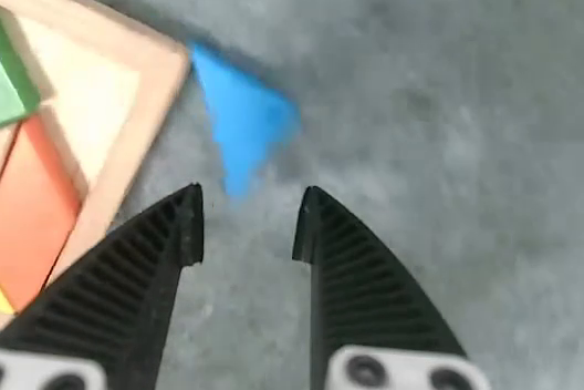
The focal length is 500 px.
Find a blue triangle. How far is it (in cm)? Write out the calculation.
Position in the image: (253, 117)
Endpoints: (212, 121), (290, 101)
Apparent size = √((290 − 212)² + (121 − 101)²) = 81 px
Real size ≈ 2.3 cm
Depth = focal length × real size ÷ apparent size = 500 × 2.3 ÷ 81 = 14.2 cm
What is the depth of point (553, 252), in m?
0.173
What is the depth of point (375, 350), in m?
0.077
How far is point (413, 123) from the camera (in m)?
0.154
